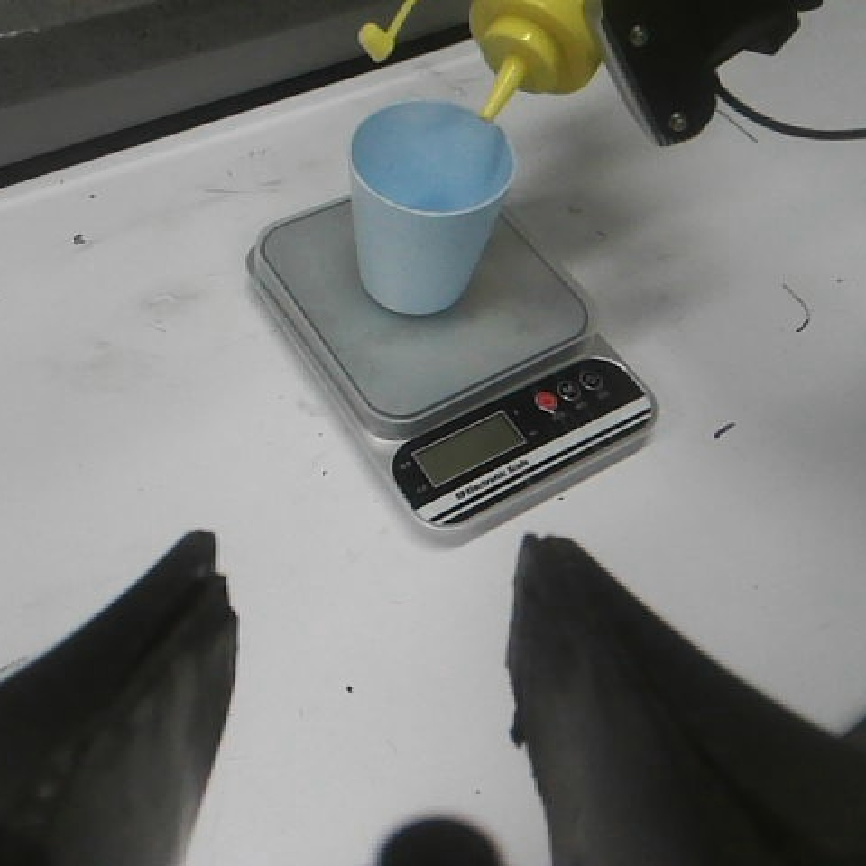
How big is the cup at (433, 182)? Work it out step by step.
Actual size ≈ 9.9 cm
Edge pixels: (433, 101), (433, 313)
Size in the image = 313 - 101 = 212 px
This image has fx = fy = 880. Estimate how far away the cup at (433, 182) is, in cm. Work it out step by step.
Depth = focal length · actual size / size in the image = 880 · 9.9 / 212 = 41.1 cm
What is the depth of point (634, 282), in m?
0.525
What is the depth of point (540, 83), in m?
0.363
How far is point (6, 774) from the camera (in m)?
0.065
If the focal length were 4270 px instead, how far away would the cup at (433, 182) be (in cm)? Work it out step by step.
Depth = focal length · actual size / size in the image = 4270 · 9.9 / 212 = 199.4 cm
